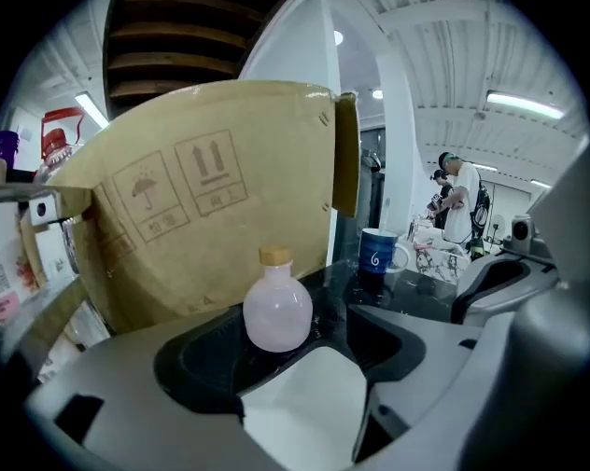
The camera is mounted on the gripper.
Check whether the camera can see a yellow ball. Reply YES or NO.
NO.
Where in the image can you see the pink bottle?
[276, 314]
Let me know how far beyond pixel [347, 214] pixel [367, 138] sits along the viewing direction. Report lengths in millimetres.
3467 mm.
